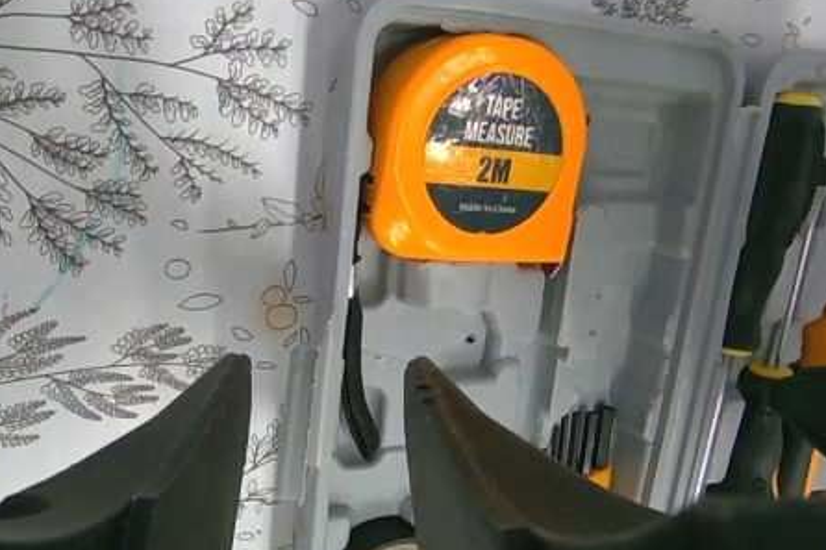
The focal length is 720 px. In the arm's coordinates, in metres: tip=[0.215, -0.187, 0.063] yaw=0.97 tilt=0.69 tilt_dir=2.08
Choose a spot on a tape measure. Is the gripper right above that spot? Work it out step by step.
Tape measure: at (478, 126)
Spot straight below the gripper: (257, 298)
Offset right in the picture ≈ 0.050 m
Offset up in the picture ≈ 0.047 m
Picture right, in the arm's axes = (cos(yaw), sin(yaw)) = (cos(0.97), sin(0.97)) = (0.565, 0.825)
Picture up, in the arm's axes = (-sin(yaw), cos(yaw)) = (-0.825, 0.565)
Move = offset right * picture right + offset up * picture up = 0.050 * (0.565, 0.825) + 0.047 * (-0.825, 0.565) = (-0.011, 0.068) m
New position = tip + move = (0.215, -0.187) + (-0.011, 0.068) = (0.204, -0.119) m
Length of the move = sqrt((-0.011)^2 + 0.068^2) = 0.069 m
Lined up (within 0.02 m)? 0.069 >= 0.02, so no
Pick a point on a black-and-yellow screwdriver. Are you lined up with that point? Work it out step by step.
Black-and-yellow screwdriver: at (791, 173)
Spot straight below the gripper: (257, 298)
Offset right in the picture ≈ 0.168 m
Offset up in the picture ≈ 0.031 m
Picture right, in the arm's axes = (cos(yaw), sin(yaw)) = (cos(0.97), sin(0.97)) = (0.565, 0.825)
Picture up, in the arm's axes = (-sin(yaw), cos(yaw)) = (-0.825, 0.565)
Move = offset right * picture right + offset up * picture up = 0.168 * (0.565, 0.825) + 0.031 * (-0.825, 0.565) = (0.069, 0.156) m
New position = tip + move = (0.215, -0.187) + (0.069, 0.156) = (0.284, -0.031) m
Length of the move = sqrt(0.069^2 + 0.156^2) = 0.171 m
Lined up (within 0.02 m)? 0.171 >= 0.02, so no
